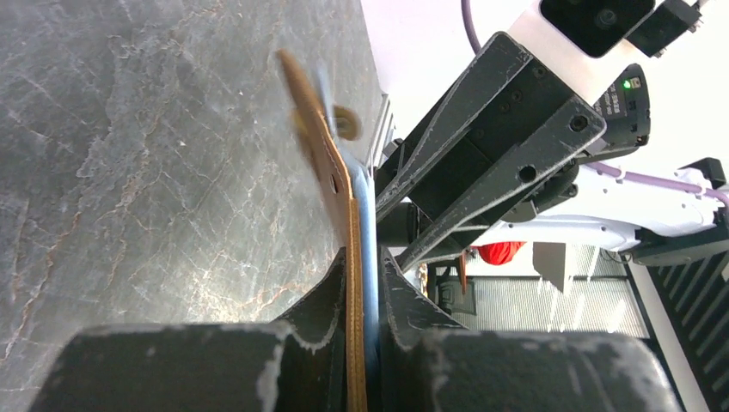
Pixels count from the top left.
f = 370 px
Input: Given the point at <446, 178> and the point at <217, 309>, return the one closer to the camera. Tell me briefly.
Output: The closer one is the point at <446, 178>.
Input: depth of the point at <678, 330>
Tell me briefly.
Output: About 3.525 meters from the camera.
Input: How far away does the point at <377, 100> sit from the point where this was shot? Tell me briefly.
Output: Roughly 0.640 meters.
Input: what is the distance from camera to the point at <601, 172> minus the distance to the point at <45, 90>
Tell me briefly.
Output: 0.203 meters, approximately.
